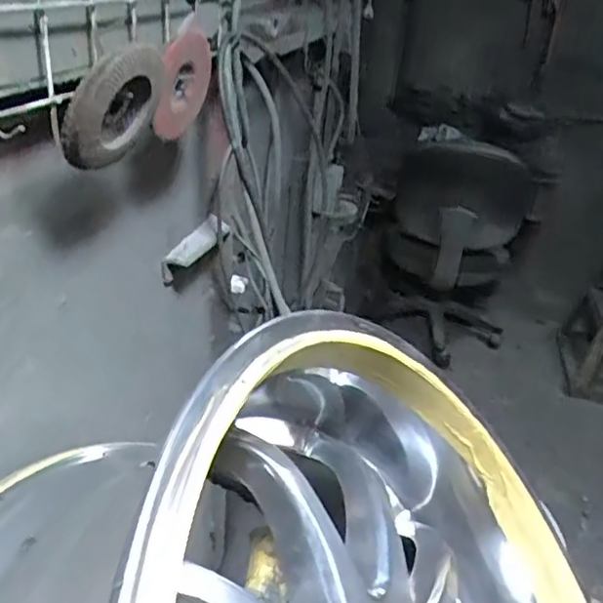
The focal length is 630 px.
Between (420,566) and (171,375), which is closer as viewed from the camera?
(420,566)

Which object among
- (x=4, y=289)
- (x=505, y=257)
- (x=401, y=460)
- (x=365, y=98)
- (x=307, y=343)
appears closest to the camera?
(x=307, y=343)

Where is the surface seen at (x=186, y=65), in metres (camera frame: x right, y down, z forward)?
(-0.096, -0.198, 0.532)

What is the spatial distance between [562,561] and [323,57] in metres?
0.902

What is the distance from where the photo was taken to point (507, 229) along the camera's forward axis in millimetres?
1905

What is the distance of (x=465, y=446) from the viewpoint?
52.0 cm

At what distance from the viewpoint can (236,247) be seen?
83.3 cm

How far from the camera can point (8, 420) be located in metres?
0.517

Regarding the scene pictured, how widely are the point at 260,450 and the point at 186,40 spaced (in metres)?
0.332

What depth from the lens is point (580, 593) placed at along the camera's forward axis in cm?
51.7

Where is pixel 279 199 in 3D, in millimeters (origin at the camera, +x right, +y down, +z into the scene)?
(-42, -197, 1219)

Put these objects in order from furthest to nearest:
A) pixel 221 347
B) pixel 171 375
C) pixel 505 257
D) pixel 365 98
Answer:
pixel 505 257 > pixel 365 98 > pixel 221 347 > pixel 171 375

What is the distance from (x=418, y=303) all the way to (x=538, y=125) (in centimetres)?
66.3

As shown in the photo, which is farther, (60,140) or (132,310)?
(132,310)

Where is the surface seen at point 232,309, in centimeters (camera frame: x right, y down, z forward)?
(-9.4, 1.1, 86.8)

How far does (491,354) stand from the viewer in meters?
2.069

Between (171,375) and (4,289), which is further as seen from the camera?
(171,375)

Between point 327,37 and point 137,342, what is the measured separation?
0.698m

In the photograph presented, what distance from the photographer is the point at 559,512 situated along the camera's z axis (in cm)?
159.3

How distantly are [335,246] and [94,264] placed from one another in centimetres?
94.7

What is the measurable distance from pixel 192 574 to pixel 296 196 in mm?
1003

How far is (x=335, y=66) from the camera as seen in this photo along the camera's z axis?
45.37 inches

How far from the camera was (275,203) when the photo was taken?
1.228 m
